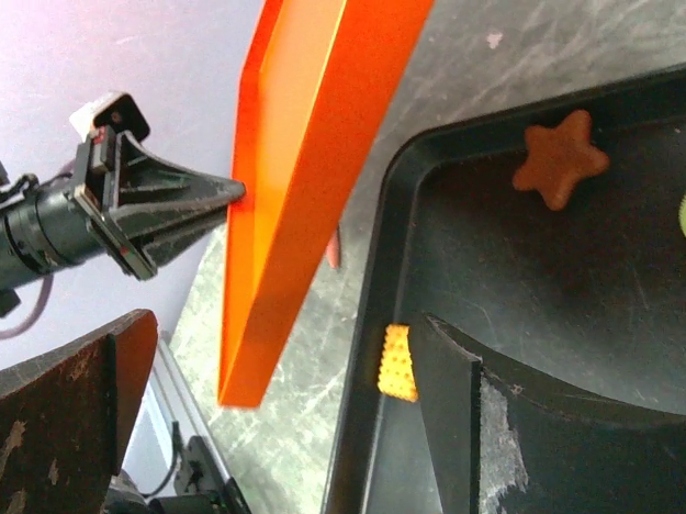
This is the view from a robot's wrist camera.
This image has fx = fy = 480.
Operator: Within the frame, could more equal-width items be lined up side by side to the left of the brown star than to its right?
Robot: Yes.
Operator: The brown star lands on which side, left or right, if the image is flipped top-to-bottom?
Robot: Right.
